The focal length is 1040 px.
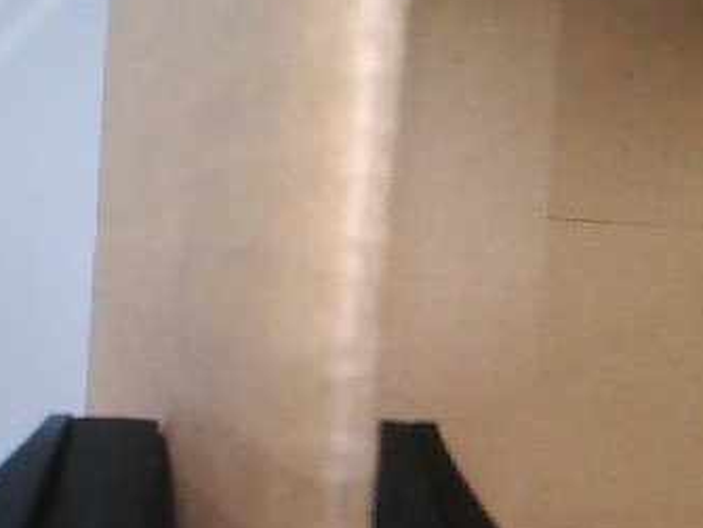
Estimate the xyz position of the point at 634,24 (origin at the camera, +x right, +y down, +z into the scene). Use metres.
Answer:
(0.091, -0.078, 0.354)

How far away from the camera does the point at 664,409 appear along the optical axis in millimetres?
360

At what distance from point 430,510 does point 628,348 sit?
274mm

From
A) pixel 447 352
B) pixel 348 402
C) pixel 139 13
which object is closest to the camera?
pixel 348 402

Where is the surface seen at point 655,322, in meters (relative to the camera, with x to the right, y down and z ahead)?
(0.098, 0.019, 0.355)

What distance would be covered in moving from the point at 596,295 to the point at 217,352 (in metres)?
0.265

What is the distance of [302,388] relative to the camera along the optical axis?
0.082 metres

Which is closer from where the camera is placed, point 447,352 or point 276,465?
point 276,465

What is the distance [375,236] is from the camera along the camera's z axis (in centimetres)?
8.0

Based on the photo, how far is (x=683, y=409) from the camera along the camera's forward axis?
0.363 meters

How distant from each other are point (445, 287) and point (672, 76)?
10.3 cm

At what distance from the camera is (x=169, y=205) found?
0.125m

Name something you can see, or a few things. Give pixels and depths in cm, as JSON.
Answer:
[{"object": "box", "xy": [247, 114], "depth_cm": 9.9}]

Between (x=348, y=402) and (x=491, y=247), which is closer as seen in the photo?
(x=348, y=402)

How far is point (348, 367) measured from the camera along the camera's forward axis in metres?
0.079

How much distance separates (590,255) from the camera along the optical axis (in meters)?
0.353

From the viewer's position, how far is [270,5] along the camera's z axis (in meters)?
0.096

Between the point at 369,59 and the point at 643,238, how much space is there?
0.294m
